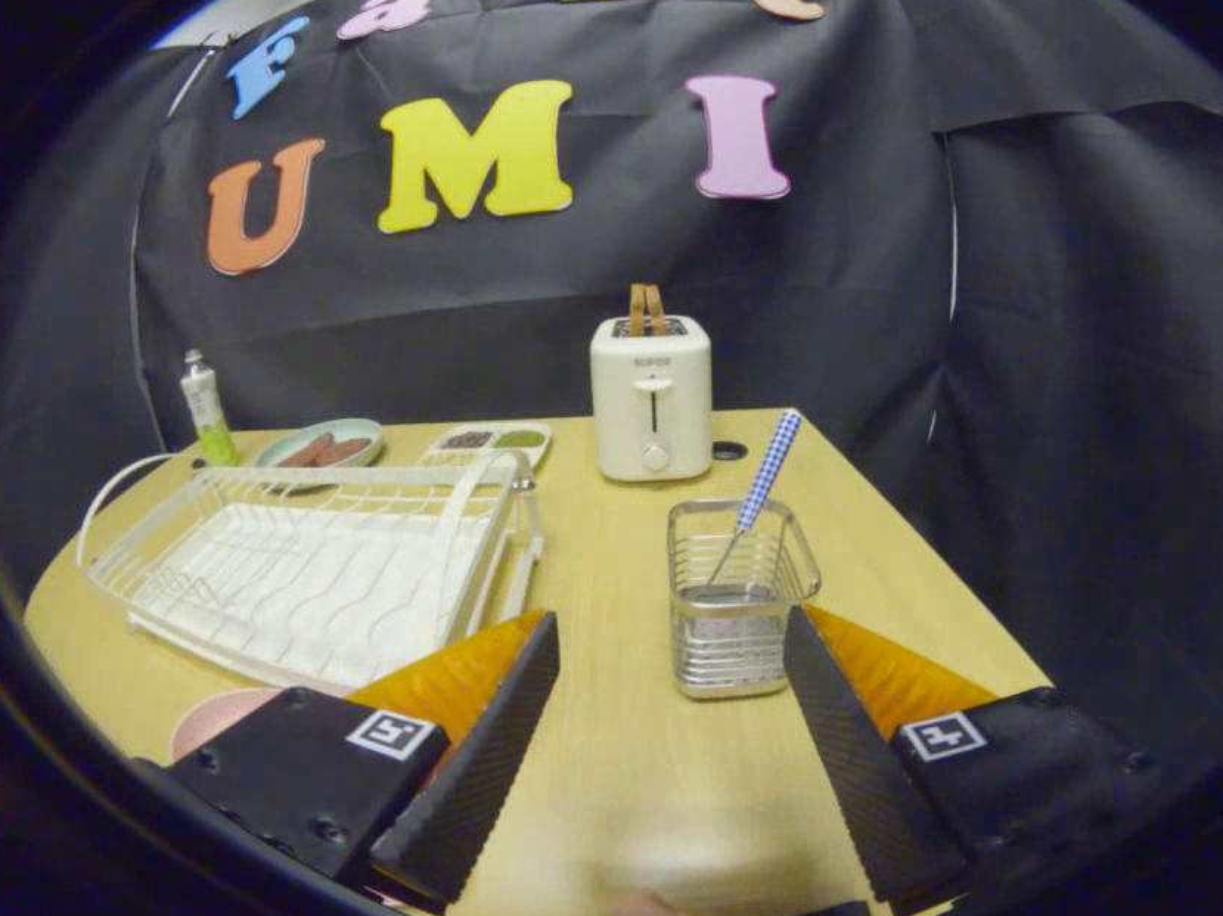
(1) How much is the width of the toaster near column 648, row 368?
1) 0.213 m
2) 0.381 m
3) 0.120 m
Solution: 3
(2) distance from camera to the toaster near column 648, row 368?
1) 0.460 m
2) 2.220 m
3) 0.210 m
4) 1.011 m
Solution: 1
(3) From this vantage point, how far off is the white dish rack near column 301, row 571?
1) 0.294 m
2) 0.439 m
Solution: 1
